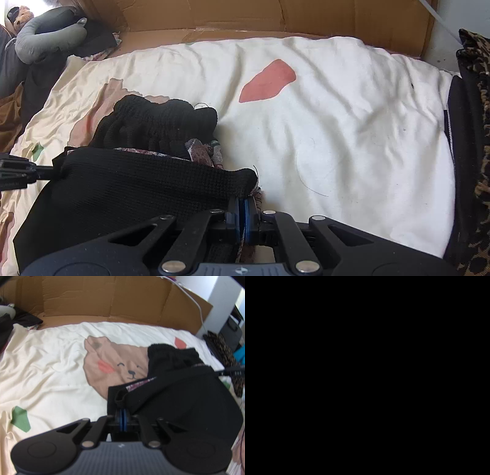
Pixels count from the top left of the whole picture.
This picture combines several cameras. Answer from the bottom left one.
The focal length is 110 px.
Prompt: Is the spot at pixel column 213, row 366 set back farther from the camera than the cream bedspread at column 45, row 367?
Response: yes

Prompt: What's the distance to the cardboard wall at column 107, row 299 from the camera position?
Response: I'd say 33.4 cm.

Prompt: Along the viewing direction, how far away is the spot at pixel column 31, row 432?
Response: About 11.7 cm from the camera.

